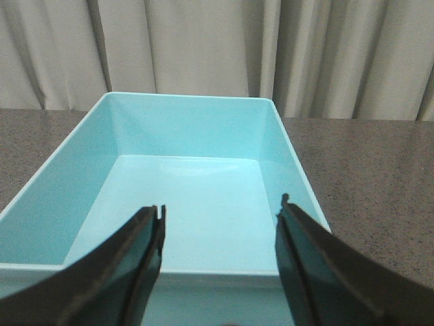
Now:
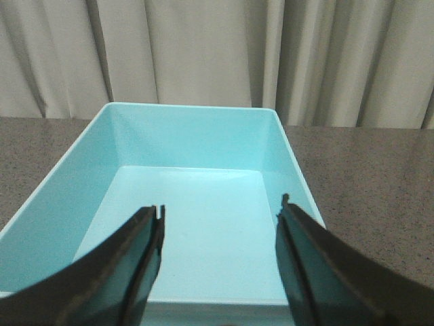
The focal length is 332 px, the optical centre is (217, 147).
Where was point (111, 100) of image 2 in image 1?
[110, 90]
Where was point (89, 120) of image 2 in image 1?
[88, 110]
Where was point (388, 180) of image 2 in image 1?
[382, 169]
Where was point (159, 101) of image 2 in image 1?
[157, 91]
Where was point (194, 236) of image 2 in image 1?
[191, 220]
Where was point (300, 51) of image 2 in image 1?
[297, 44]
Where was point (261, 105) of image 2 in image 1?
[258, 96]
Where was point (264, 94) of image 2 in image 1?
[262, 86]
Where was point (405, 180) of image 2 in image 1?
[400, 169]
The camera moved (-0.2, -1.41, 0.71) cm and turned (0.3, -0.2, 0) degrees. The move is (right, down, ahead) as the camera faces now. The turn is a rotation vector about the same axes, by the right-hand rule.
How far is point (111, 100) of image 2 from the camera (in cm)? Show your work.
Match in image 1: (110, 90)
Lens distortion: small
Without the rotation = (110, 90) rotated by (-0.3, 0.2, 0) degrees = (111, 92)
Parallax in y = 92 - 100 = -8 px, too small to triangulate
Estimated depth ≈ 64.7 cm
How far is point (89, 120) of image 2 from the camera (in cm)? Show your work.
Match in image 1: (88, 110)
Lens distortion: small
Without the rotation = (88, 110) rotated by (-0.3, 0.2, 0) degrees = (89, 112)
Parallax in y = 112 - 120 = -8 px, too small to triangulate
Estimated depth ≈ 65.8 cm
